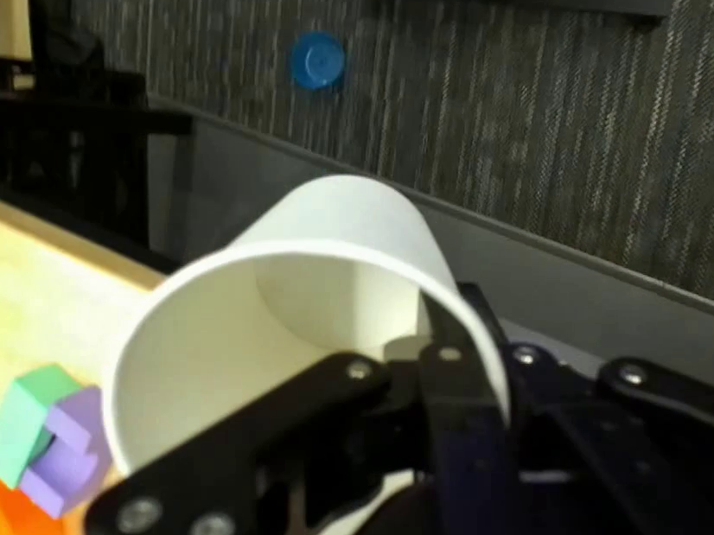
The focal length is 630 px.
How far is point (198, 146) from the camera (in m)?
1.525
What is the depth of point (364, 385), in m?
0.114
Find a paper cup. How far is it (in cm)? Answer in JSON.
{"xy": [306, 293], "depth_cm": 21.6}
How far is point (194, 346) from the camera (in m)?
0.169
